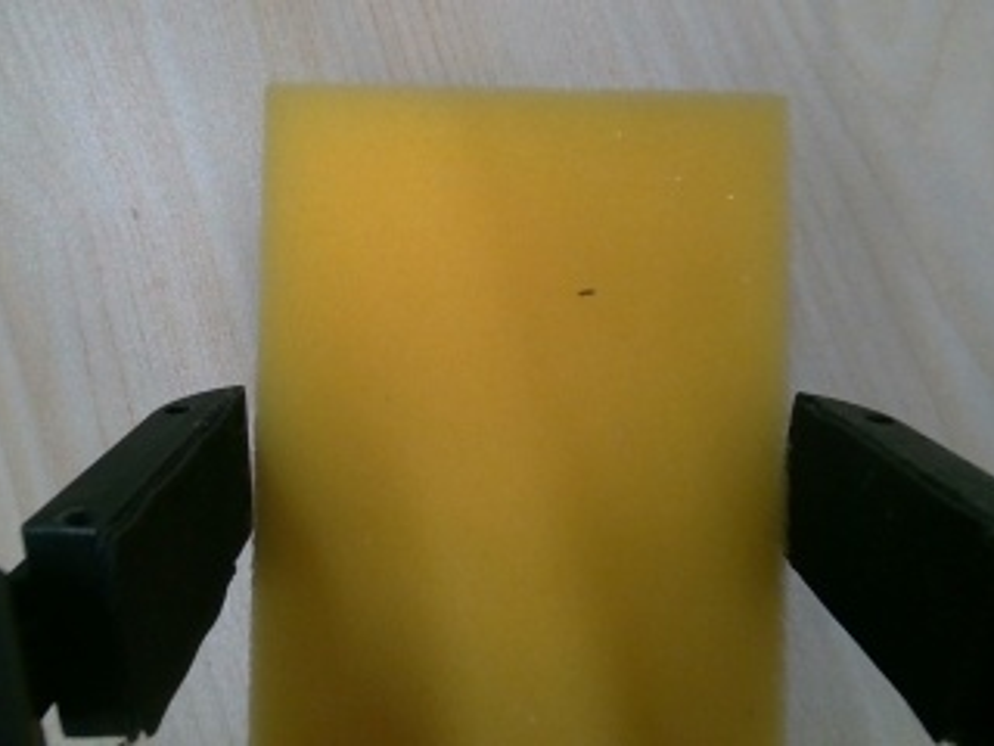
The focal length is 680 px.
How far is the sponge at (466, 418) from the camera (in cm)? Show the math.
Actual size ≈ 6.0 cm
Edge pixels: (260, 415), (785, 425)
Size in the image = √((785 − 260)² + (425 − 415)²) = 525 px
Distance = focal length × actual size ÷ size in the image = 680 × 6.0 ÷ 525 = 7.8 cm
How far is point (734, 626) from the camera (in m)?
0.08
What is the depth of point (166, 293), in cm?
12.1
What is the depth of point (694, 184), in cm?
7.9
